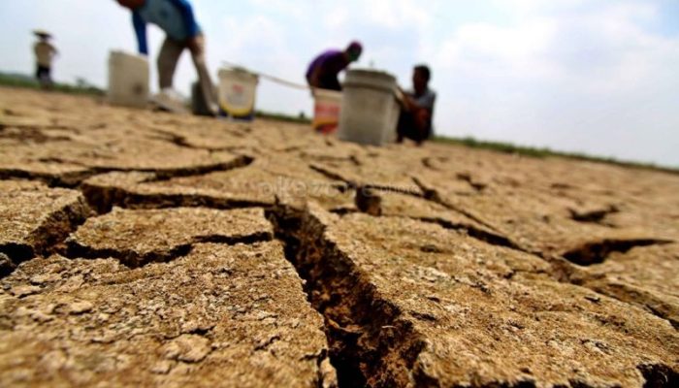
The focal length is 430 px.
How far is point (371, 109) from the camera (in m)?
2.209
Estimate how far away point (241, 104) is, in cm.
268.3
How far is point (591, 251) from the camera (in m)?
1.075
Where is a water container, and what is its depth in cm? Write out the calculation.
Pixel: (369, 108)
Opposite edges: (369, 70), (369, 144)
Span in pixels = 144 - 70 = 74 px
Actual span ~ 38.0 cm
Depth = focal length * actual span / span in pixels = 430 * 38.0 / 74 = 220.8 cm
